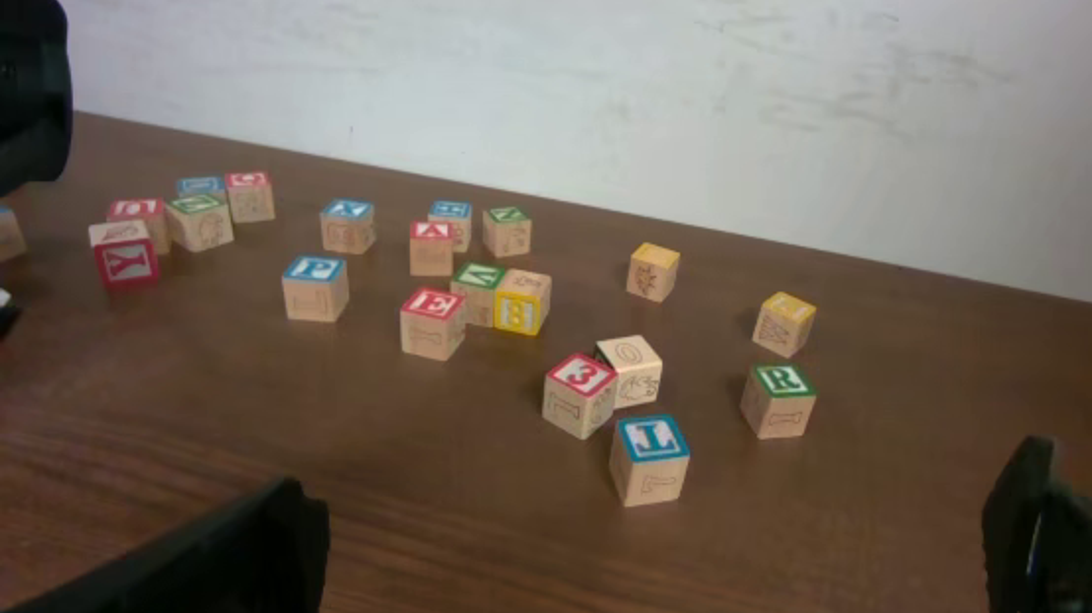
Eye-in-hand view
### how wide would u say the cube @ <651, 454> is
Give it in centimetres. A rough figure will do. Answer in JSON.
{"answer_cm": 4}

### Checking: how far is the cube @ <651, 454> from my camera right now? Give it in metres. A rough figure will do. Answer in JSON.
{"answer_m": 0.31}

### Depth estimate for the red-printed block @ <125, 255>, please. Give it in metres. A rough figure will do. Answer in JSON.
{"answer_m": 0.41}

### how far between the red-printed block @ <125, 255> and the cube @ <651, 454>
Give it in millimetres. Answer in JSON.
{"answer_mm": 365}

